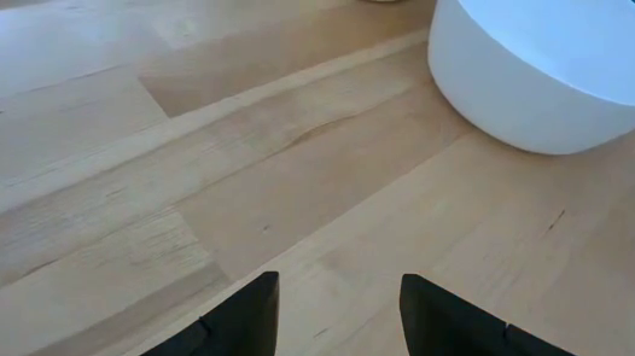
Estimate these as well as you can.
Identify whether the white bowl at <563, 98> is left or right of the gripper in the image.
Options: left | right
right
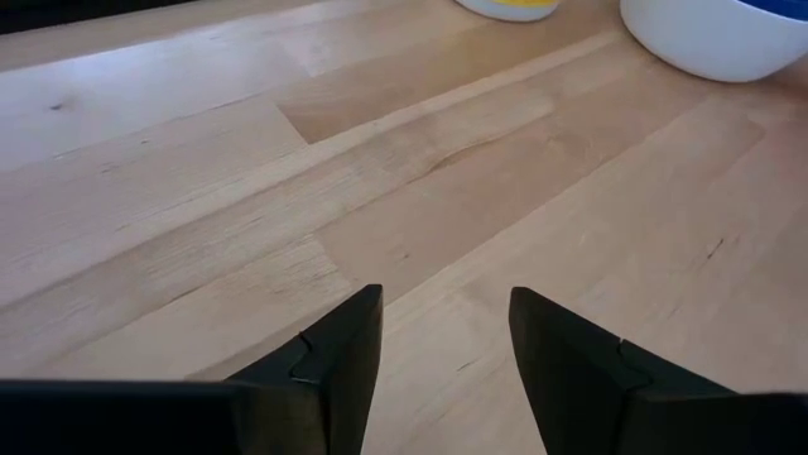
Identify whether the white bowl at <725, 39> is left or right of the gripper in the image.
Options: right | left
right
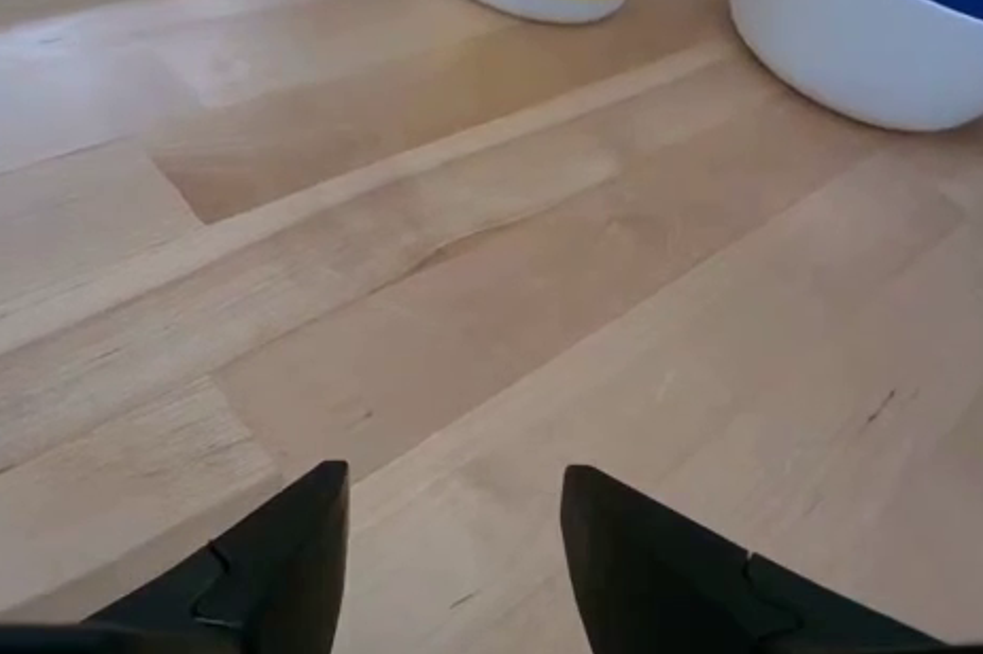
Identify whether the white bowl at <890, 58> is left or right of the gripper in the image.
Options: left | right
right
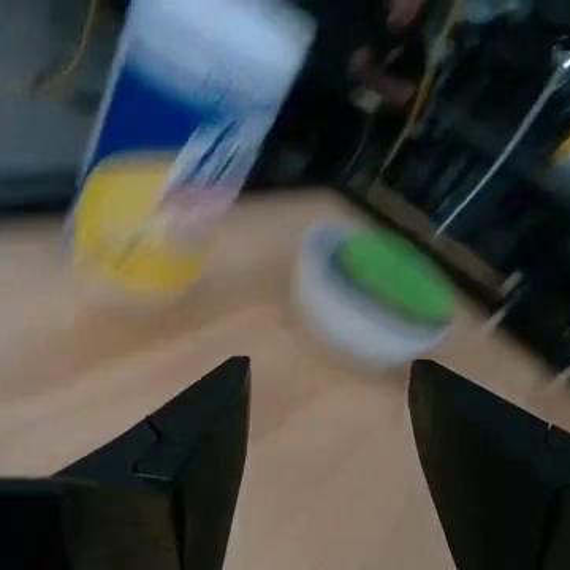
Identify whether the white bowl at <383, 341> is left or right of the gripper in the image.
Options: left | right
right
